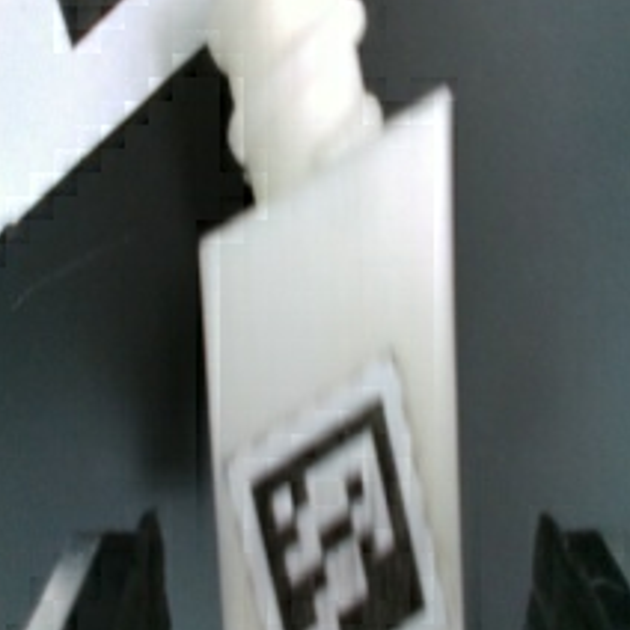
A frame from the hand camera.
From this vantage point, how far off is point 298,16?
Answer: 0.066m
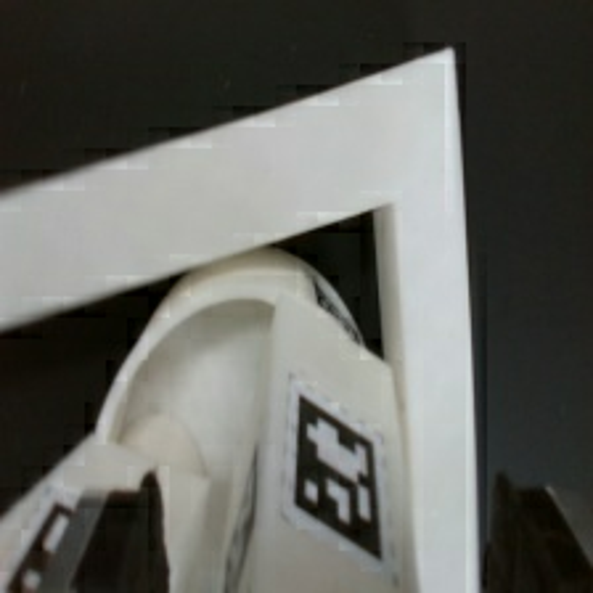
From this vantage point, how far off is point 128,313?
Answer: 0.147m
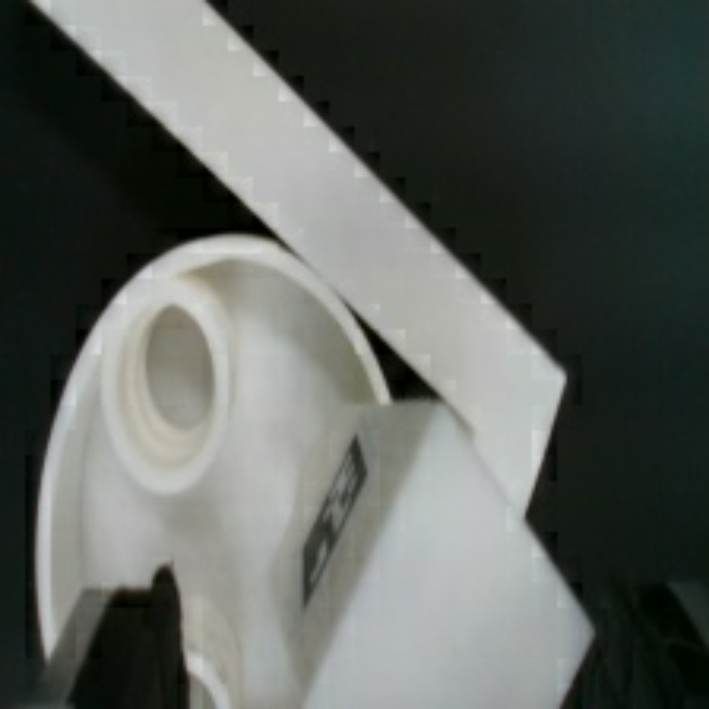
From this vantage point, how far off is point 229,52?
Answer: 0.125m
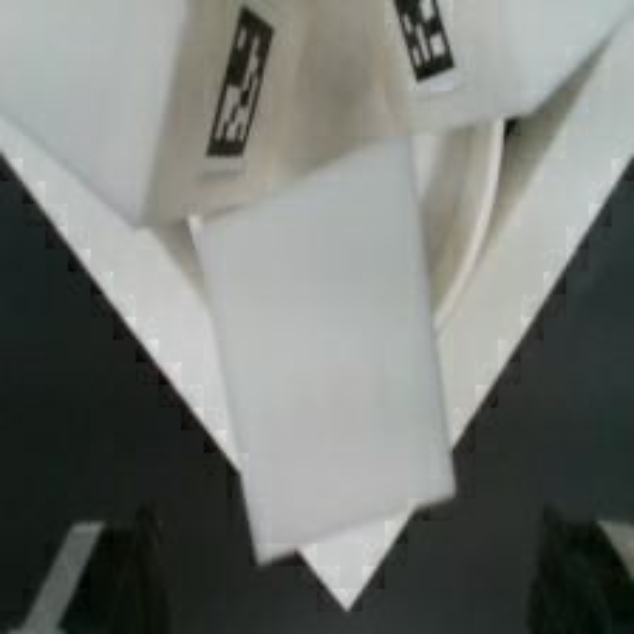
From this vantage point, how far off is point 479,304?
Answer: 0.146m
